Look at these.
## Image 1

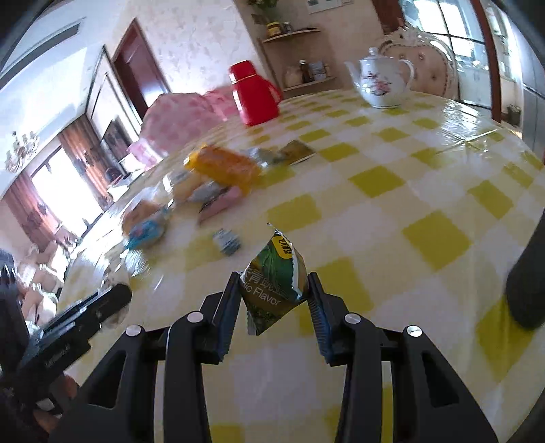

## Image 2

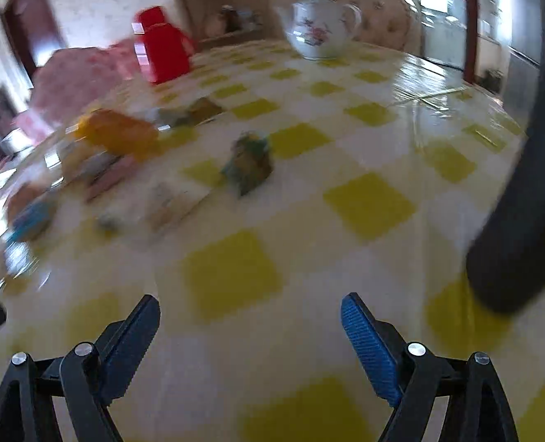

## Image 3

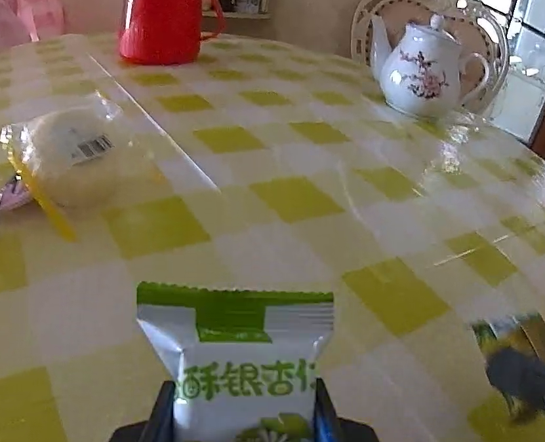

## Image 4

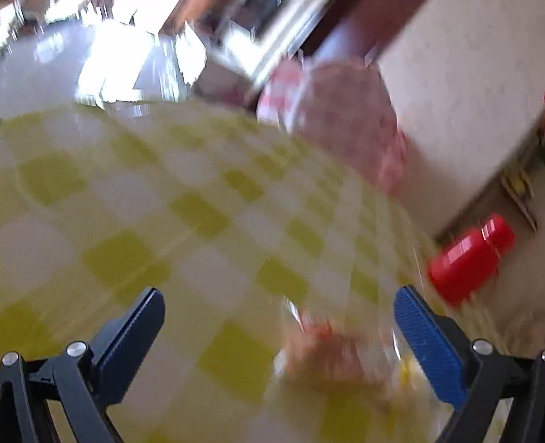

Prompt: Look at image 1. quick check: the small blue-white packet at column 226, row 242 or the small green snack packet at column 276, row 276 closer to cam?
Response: The small green snack packet.

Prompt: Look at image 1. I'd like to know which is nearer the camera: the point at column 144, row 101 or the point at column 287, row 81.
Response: The point at column 287, row 81.

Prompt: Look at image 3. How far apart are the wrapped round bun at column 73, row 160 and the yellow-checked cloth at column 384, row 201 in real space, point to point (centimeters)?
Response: 24.3 centimeters.

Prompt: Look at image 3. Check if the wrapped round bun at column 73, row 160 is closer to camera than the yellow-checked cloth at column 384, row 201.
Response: Yes.

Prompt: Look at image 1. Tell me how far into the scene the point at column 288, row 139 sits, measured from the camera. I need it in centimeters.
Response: 43.3 centimeters.

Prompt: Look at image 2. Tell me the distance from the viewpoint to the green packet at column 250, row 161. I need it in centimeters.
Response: 19.6 centimeters.

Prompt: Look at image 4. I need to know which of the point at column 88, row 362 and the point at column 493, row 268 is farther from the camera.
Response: The point at column 493, row 268.

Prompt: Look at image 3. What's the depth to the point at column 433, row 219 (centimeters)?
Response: 32.9 centimeters.

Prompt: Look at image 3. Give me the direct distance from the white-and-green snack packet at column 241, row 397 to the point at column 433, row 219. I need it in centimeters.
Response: 27.8 centimeters.

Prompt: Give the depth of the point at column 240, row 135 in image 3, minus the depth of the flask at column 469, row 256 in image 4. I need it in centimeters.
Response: -13.2 centimeters.

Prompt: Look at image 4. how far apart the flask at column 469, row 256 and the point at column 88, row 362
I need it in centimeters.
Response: 68.7 centimeters.

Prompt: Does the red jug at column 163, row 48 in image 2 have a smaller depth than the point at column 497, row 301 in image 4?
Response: Yes.

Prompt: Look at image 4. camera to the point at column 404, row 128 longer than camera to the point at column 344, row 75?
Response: Yes.

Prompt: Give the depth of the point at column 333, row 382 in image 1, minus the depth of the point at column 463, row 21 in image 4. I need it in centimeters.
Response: -88.1 centimeters.

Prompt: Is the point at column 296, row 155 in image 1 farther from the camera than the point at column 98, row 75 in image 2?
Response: No.

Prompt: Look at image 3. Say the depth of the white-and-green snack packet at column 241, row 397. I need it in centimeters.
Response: 9.7 centimeters.

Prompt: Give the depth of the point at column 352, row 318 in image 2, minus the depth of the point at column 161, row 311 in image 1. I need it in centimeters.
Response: -9.3 centimeters.

